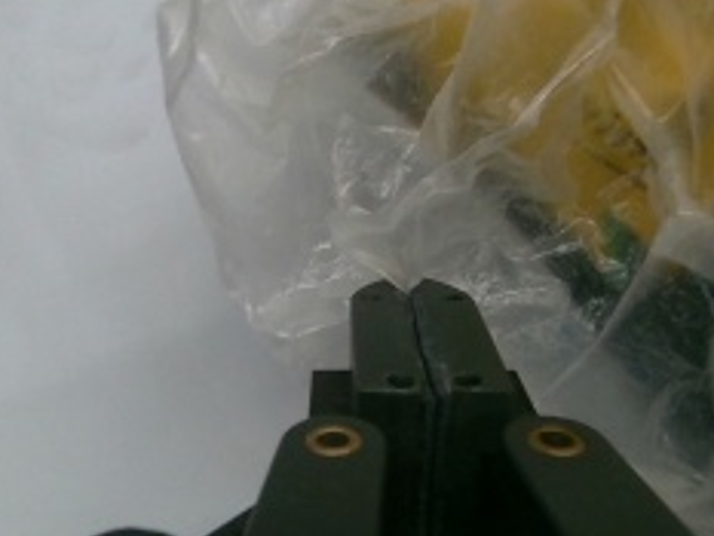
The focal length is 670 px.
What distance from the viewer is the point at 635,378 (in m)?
0.13

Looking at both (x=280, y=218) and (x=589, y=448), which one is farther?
(x=280, y=218)

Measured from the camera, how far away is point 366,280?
0.13 m

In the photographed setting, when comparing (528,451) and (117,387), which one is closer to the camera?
(528,451)

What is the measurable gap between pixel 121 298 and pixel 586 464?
0.11 m

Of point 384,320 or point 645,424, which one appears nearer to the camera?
point 384,320

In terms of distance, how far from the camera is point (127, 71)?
0.18 metres

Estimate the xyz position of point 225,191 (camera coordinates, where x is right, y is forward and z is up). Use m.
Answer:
(-0.029, 0.147, 0.017)

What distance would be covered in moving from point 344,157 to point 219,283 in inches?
1.57

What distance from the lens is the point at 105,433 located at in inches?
5.30

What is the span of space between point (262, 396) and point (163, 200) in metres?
0.06

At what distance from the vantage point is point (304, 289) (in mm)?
134

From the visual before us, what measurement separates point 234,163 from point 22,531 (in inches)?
3.41

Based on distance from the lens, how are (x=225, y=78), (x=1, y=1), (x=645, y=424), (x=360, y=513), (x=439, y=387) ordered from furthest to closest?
1. (x=1, y=1)
2. (x=225, y=78)
3. (x=645, y=424)
4. (x=439, y=387)
5. (x=360, y=513)

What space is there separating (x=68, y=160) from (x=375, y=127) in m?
0.08

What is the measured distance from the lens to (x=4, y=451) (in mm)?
133

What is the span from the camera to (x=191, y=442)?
134 mm

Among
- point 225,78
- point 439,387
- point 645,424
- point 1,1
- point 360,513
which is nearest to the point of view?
point 360,513

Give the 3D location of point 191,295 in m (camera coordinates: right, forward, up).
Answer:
(-0.038, 0.150, -0.006)

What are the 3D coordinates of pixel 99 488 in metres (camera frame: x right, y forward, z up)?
(-0.051, 0.129, -0.044)

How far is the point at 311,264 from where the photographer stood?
137mm

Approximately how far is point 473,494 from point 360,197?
74 millimetres

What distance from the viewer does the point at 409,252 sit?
0.14m
